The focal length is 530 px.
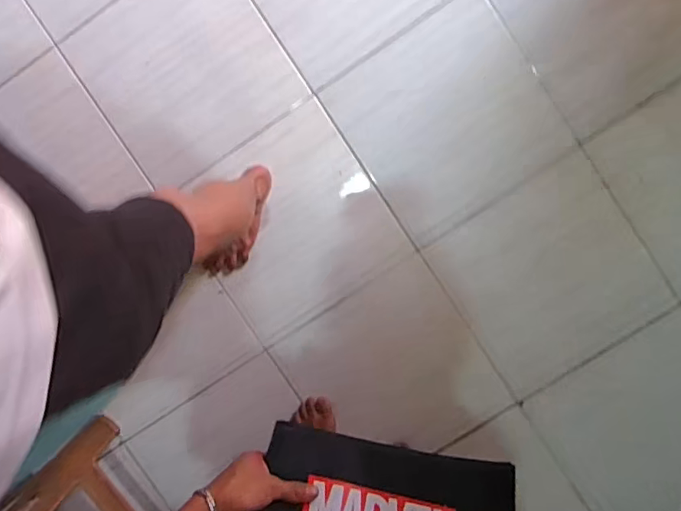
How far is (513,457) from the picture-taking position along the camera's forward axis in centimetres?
121.3

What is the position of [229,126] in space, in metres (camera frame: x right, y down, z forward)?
(-0.243, -0.280, 1.144)

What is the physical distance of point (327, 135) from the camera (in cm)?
113.5

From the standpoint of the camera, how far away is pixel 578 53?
107.3 centimetres

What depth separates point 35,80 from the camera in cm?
113.4

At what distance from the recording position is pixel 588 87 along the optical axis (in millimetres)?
1091

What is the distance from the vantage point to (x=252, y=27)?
1111 mm

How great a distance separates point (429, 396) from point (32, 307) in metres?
1.06

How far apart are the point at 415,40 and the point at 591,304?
678 millimetres

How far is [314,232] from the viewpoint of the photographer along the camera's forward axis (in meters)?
1.19

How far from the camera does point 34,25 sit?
1.13m

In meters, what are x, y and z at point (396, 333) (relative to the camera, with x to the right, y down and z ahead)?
(0.126, 0.176, 1.226)

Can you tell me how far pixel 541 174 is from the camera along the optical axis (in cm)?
116.0

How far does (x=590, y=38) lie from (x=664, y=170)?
330mm

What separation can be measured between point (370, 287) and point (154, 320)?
0.69 meters

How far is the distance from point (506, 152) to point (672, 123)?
0.37 meters

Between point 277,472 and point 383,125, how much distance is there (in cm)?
78.5

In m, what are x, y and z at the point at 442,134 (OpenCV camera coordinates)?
(0.221, -0.266, 1.173)
